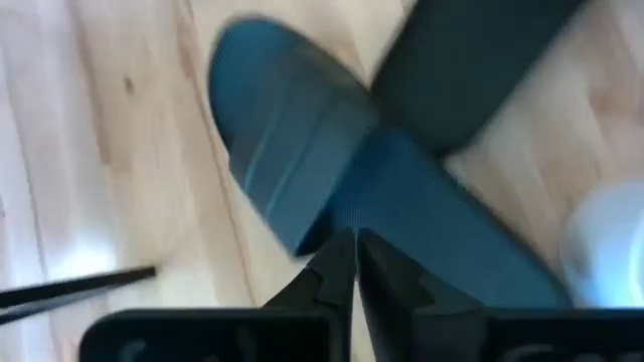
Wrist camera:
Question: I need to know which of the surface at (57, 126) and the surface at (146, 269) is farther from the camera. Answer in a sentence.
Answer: Between the surface at (146, 269) and the surface at (57, 126), the one that lies farther from the camera is the surface at (57, 126).

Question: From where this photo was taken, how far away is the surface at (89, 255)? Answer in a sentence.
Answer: The surface at (89, 255) sits 29.5 cm from the camera.

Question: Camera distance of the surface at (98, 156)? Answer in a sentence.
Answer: Along the camera's viewing axis, the surface at (98, 156) is 30.5 cm out.

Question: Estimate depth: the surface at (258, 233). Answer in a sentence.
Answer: The depth at the surface at (258, 233) is 25.6 cm.

